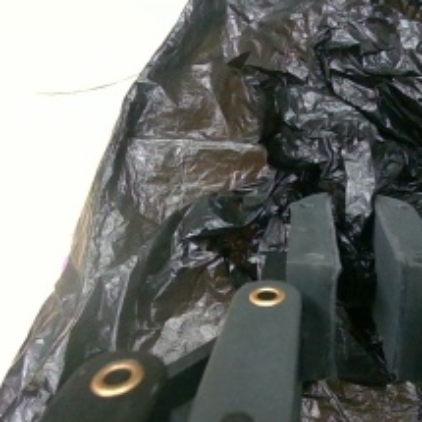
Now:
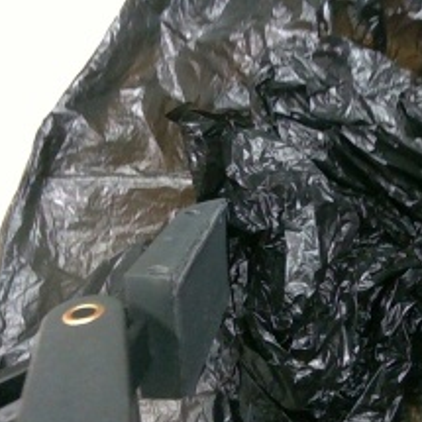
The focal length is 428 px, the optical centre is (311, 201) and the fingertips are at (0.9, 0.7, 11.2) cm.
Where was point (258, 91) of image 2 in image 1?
[315, 51]
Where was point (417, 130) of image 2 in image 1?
out of view
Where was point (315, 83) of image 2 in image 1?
[367, 44]
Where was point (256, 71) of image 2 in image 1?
[314, 34]
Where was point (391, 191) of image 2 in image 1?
out of view
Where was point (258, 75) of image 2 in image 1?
[316, 37]
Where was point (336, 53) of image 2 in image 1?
[387, 22]
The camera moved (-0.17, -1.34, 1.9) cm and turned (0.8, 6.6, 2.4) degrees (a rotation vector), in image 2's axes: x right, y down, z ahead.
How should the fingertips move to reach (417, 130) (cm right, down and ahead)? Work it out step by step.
Same point in image 1: out of view, so can't triangulate
Depth by eye ≈ 16.4 cm
Right of the camera = (x − centre x) × depth ÷ focal length = (417 − 311) × 16.4 ÷ 428 = 4.1 cm
Down from the camera = (y − centre y) × depth ÷ focal length = (130 − 201) × 16.4 ÷ 428 = -2.7 cm
Offset = (right, down, depth) − fingertips = (4.1, -2.7, 16.4) − (0.9, 0.7, 11.2) = (3.2, -3.4, 5.2) cm
Between the fingers? no
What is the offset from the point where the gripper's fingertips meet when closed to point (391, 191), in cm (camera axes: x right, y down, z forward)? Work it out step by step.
Same point in image 1: out of view, so can't triangulate
Depth by eye ≈ 16.1 cm
Right of the camera = (x − centre x) × depth ÷ focal length = (391 − 311) × 16.1 ÷ 428 = 3.0 cm
Down from the camera = (y − centre y) × depth ÷ focal length = (191 − 201) × 16.1 ÷ 428 = -0.4 cm
Offset = (right, down, depth) − fingertips = (3.0, -0.4, 16.1) − (0.9, 0.7, 11.2) = (2.1, -1.1, 4.9) cm
Between the fingers? no
